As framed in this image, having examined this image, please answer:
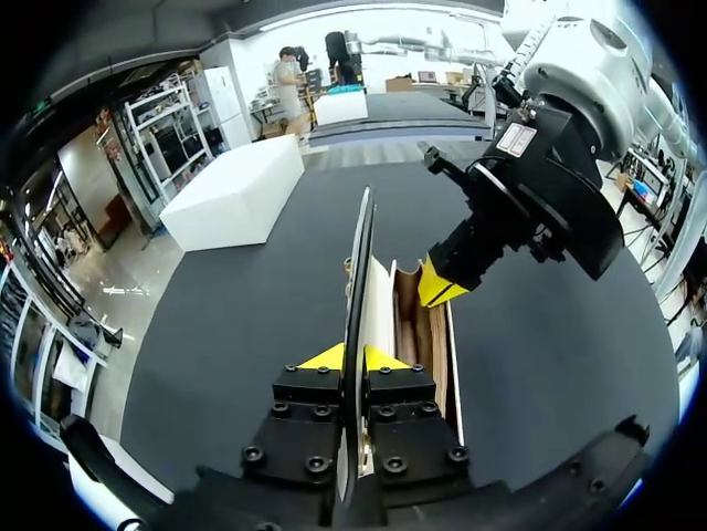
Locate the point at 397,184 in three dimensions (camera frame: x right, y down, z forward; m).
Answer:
(0.123, -0.222, 0.619)

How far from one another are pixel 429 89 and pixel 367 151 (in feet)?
14.34

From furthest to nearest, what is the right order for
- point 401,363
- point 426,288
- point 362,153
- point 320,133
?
point 320,133 > point 362,153 > point 426,288 > point 401,363

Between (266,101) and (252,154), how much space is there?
4.97 meters

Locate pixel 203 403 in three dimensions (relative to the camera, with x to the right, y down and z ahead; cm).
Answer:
(-24.4, 22.8, 27.4)

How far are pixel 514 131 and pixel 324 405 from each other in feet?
0.62

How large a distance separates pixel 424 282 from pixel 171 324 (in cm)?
51.9

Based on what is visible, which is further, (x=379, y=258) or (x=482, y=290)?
(x=379, y=258)

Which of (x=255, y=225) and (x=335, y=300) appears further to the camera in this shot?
(x=255, y=225)

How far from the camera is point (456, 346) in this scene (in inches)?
11.72

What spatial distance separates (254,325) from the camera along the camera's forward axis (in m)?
0.37

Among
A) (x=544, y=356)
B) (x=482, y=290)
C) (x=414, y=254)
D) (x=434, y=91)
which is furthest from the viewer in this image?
(x=434, y=91)

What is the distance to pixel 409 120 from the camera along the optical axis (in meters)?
1.13

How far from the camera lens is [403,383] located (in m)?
0.08

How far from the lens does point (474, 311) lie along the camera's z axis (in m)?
0.33

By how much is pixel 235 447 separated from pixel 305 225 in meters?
0.48

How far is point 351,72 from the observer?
3.14 metres

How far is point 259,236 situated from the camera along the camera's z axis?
1.665 feet

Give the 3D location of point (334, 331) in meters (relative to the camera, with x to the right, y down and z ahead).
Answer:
(-0.029, 0.103, 0.348)

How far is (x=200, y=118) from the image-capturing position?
2756 mm

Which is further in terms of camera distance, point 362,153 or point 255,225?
point 362,153

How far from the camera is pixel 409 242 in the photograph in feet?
1.49

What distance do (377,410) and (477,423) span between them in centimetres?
26.1
